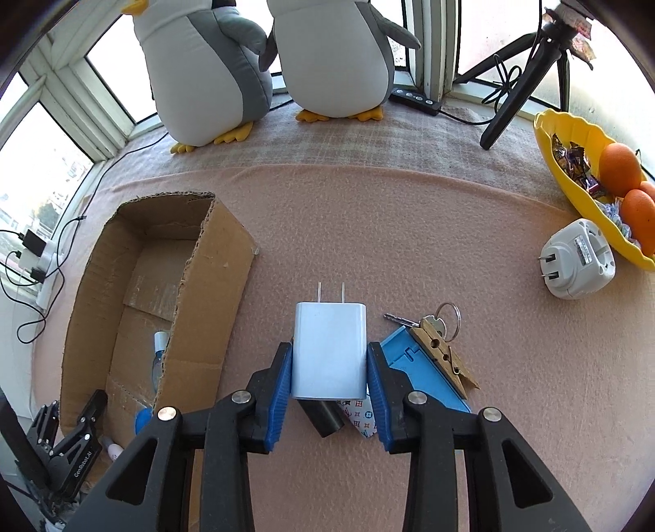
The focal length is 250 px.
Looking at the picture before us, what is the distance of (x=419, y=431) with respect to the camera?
0.208ft

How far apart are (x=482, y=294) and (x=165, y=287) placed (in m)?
0.259

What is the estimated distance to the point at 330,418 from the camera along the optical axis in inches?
5.21

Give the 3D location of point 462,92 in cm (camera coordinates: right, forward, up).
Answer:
(17.6, 22.6, 25.4)

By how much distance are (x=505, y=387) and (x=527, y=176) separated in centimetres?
20.7

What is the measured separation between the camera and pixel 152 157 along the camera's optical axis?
12.88 inches

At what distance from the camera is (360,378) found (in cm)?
10.7

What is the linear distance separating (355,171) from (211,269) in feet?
0.490

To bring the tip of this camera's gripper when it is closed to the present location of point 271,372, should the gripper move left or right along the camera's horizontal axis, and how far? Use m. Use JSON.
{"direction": "left", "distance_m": 0.024}

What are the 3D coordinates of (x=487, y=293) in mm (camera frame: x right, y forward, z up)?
(112, 153, -6)

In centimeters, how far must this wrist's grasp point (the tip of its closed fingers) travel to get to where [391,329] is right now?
4.9

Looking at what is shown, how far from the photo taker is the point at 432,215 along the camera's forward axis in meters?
0.182

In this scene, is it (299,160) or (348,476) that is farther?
(299,160)

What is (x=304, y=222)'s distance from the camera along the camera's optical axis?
0.655 feet

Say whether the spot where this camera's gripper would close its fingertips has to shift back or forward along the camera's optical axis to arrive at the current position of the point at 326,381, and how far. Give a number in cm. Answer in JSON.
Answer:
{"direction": "back", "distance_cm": 2.3}

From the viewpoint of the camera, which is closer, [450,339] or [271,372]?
[271,372]

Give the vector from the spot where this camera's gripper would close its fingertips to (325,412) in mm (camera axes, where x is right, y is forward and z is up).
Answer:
(-3, 5, -38)

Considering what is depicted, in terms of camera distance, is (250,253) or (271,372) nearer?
(271,372)

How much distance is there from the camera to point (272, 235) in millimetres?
201

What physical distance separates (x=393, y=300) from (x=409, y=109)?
245 millimetres

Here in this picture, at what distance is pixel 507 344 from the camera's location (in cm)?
13.7

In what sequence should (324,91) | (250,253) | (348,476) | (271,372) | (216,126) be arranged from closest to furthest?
(271,372)
(348,476)
(250,253)
(324,91)
(216,126)

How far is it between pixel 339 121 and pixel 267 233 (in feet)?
0.550

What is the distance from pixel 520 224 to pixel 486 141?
0.338 ft

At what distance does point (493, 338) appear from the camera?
0.141m

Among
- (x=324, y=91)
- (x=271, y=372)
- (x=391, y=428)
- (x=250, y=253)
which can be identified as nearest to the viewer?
(x=391, y=428)

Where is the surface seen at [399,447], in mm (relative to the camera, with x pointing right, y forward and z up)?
(21, 63, -50)
